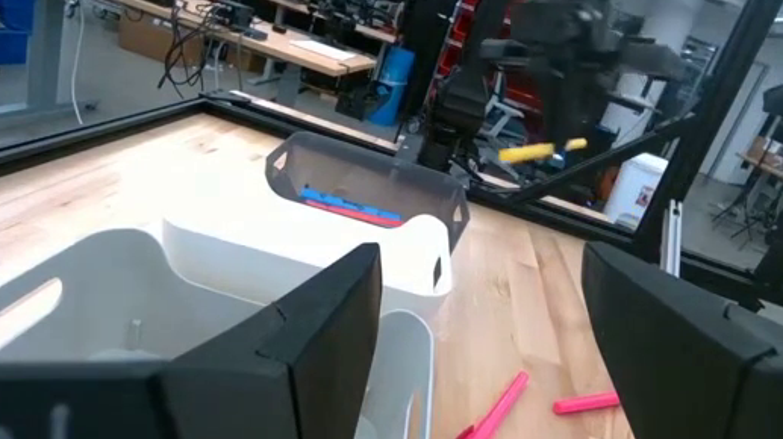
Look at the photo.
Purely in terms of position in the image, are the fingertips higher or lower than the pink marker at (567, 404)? Higher.
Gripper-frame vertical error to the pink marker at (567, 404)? 23.6 cm down.
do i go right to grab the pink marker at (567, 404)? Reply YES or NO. YES.
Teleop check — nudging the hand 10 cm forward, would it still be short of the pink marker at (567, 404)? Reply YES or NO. YES.
